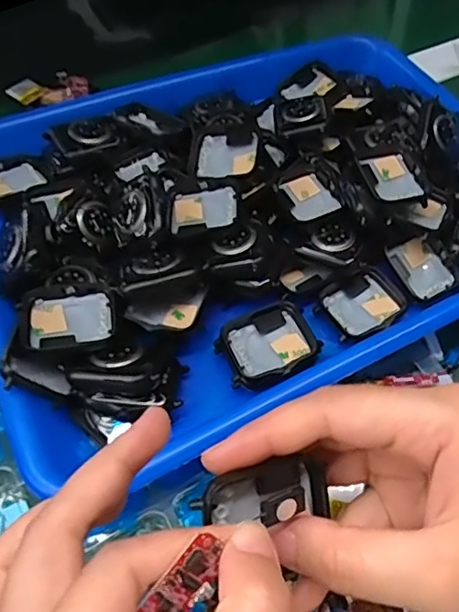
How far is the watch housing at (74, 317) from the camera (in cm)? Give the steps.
Endpoints: (18, 321), (117, 314)
Physical size ≈ 4.6 cm
Size in pixels = √((117 − 18)² + (321 − 314)²) = 99 px
Focal length ≈ 580 px
Depth = focal length × physical size / size in pixels = 580 × 4.6 / 99 = 26.9 cm
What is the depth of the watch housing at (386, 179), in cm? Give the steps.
Endpoints: (356, 154), (424, 195)
Physical size ≈ 4.6 cm
Size in pixels = √((424 − 356)² + (195 − 154)²) = 79 px
Depth = focal length × physical size / size in pixels = 580 × 4.6 / 79 = 33.8 cm
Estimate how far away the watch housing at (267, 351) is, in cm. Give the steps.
Endpoints: (234, 386), (319, 342)
Physical size ≈ 4.8 cm
Size in pixels = √((319 − 234)² + (386 − 342)²) = 96 px
Depth = focal length × physical size / size in pixels = 580 × 4.8 / 96 = 29.0 cm
